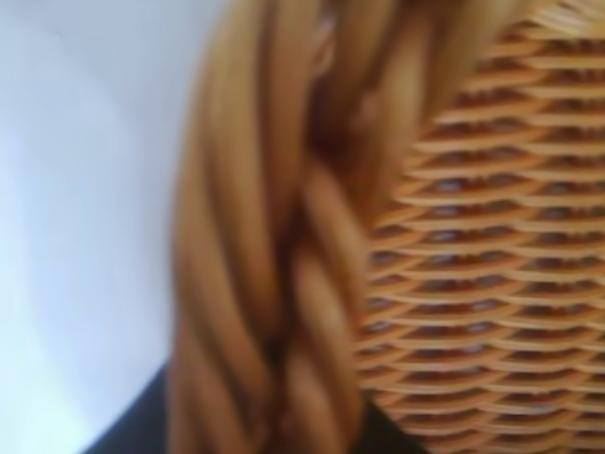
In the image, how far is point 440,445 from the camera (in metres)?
0.177

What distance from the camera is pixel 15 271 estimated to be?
14.8 cm

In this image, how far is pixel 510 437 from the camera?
18.0 cm

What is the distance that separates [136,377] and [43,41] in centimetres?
7.4

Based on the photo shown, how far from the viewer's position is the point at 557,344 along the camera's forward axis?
174 millimetres

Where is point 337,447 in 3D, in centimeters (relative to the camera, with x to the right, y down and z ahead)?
(0.4, 2.4, 8.3)

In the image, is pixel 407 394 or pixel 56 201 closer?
pixel 56 201

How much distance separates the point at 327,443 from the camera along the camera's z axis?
83 mm

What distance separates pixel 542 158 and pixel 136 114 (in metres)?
0.082

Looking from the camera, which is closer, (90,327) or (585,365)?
(90,327)

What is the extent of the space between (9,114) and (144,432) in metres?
0.077

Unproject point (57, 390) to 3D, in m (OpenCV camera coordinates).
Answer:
(-0.053, 0.035, 0.160)

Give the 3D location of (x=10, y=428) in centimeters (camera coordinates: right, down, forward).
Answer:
(-6.3, 4.4, 16.1)

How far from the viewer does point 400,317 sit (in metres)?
0.163

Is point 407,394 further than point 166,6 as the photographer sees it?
Yes

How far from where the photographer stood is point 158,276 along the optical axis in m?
0.157

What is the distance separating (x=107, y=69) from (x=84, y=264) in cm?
4.0

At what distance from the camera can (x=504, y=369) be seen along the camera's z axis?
6.83 inches

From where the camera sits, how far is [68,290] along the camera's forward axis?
0.153m

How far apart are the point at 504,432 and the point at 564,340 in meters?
0.026

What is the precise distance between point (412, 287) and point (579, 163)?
42mm
